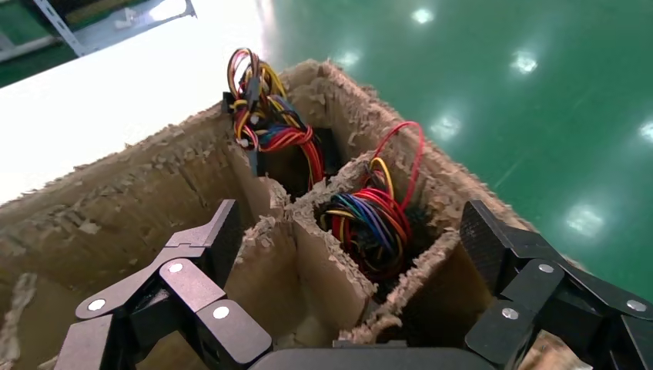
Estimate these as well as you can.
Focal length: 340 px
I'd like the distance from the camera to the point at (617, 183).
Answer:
1297 mm
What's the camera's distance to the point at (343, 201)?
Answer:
239 mm
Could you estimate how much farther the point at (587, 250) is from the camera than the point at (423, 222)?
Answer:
893 mm
